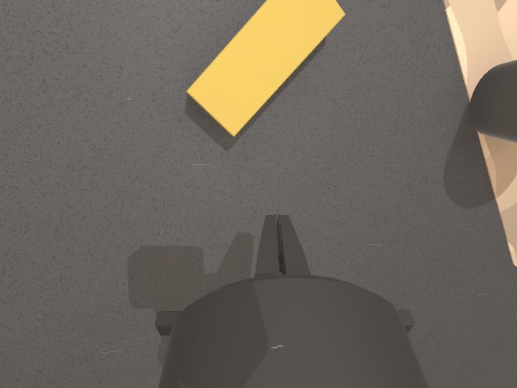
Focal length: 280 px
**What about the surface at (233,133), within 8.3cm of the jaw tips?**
Yes

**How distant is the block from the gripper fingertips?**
About 9.8cm

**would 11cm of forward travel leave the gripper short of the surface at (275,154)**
No

